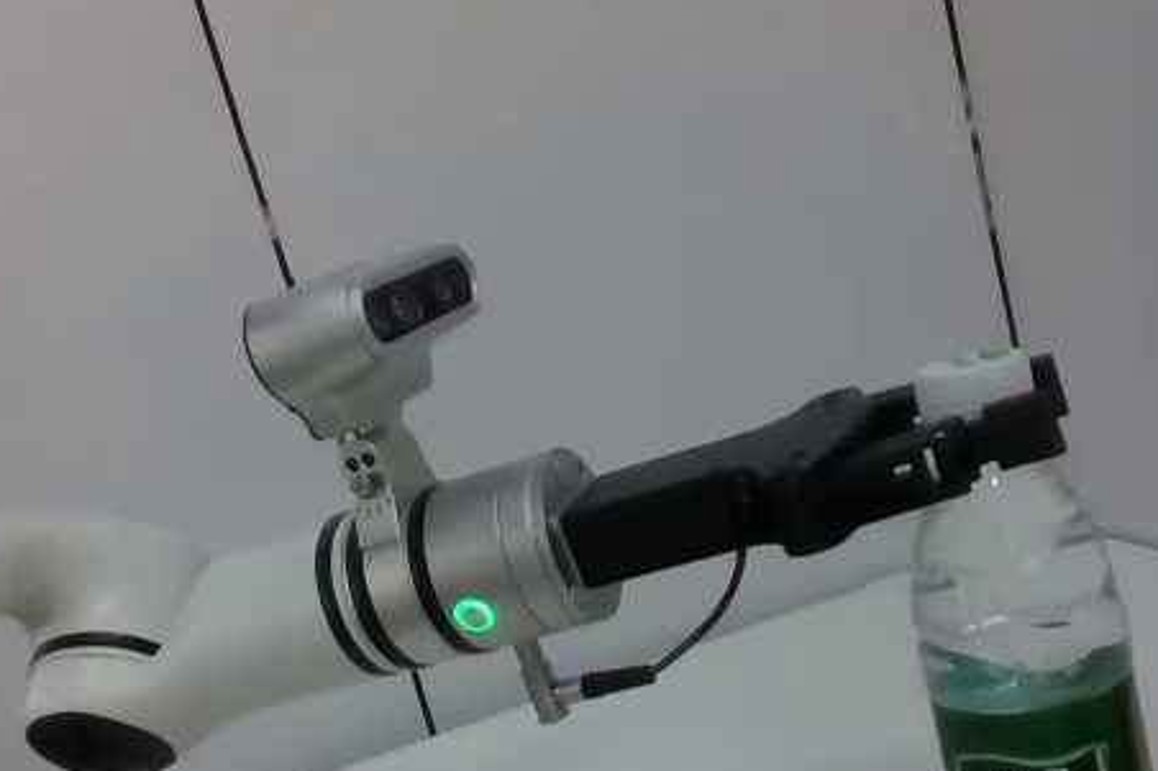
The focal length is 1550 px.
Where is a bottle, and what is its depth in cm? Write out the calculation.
Position in the image: (1015, 603)
Opposite edges: (937, 734), (1137, 698)
Apparent size = sqrt((1137 - 937)^2 + (734 - 698)^2) = 203 px
Actual size ≈ 5.8 cm
Distance = focal length * actual size / apparent size = 1550 * 5.8 / 203 = 44.3 cm
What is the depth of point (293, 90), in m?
0.814
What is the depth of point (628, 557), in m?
0.497
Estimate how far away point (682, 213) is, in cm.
88.4
